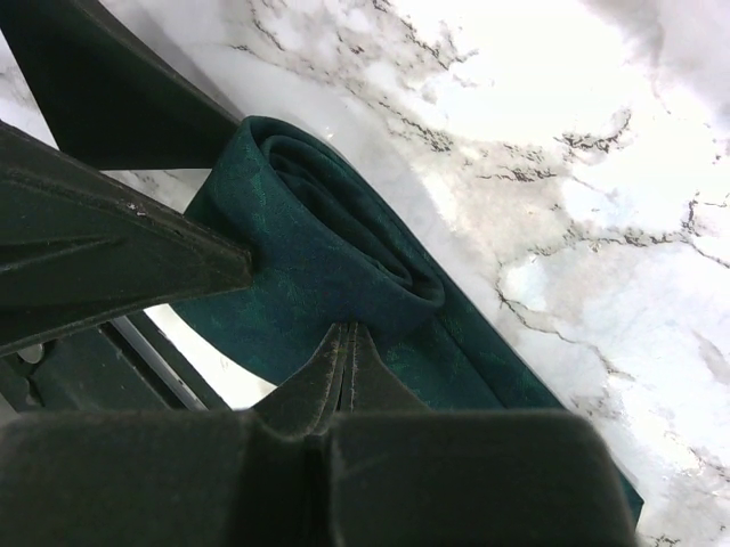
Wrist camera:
- does the spot at pixel (633, 419) sit further than 20 cm away from the lens
1) No 2) Yes
- 1) No
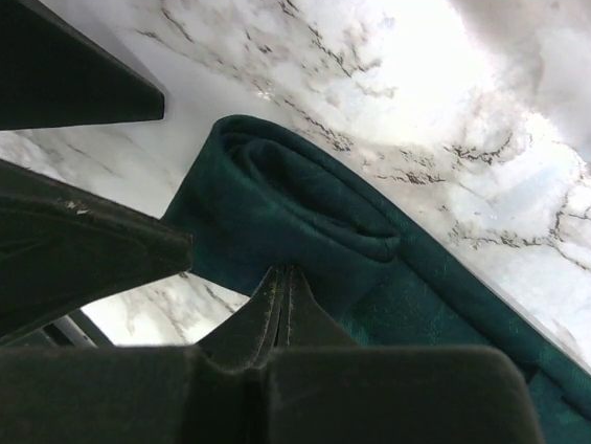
- does the spot at pixel (527, 264) sit further than 7 cm away from the lens
1) Yes 2) No
- 1) Yes
